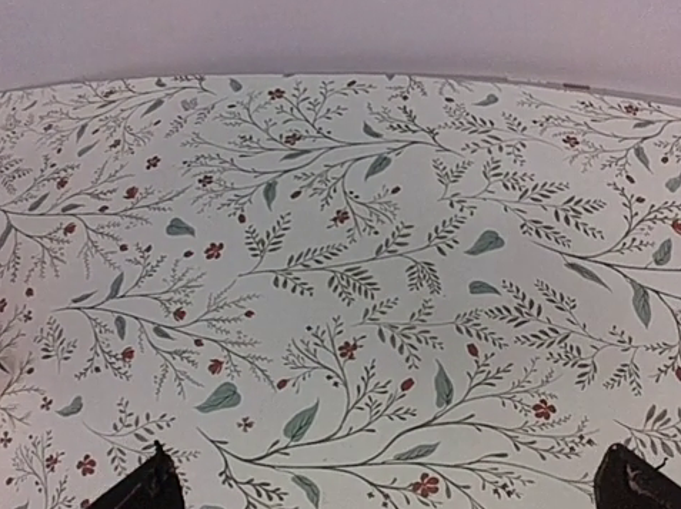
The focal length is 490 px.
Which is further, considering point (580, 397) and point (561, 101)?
point (561, 101)

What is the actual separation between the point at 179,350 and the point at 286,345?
8.3 cm

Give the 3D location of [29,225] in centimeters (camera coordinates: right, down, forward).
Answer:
(-33.2, -2.6, 44.7)

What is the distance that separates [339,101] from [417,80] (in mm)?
84

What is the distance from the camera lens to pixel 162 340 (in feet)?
1.17

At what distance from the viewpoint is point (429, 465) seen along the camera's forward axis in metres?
0.28

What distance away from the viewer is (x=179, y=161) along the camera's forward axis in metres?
0.46

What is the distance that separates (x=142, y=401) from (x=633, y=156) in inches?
18.20

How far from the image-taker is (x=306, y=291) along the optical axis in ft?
1.18

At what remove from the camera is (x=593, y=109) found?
16.57 inches

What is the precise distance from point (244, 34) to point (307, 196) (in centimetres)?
22.0

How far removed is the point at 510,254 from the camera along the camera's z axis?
35.1 centimetres

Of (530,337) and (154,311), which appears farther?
(154,311)

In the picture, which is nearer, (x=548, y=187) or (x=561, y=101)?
(x=548, y=187)

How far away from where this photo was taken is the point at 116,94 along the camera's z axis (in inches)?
21.43

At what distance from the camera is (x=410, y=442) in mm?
291

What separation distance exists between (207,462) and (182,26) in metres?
0.45

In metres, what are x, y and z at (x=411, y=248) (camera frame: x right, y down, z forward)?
(0.054, -0.004, 0.367)

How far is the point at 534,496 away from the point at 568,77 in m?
0.41

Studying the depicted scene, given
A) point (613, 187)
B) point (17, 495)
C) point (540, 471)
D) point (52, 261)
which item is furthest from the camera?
point (52, 261)

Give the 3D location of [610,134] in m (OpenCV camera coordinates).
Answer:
(0.254, -0.112, 0.401)

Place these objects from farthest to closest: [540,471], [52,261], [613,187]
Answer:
[52,261], [613,187], [540,471]

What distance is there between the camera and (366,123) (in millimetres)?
446
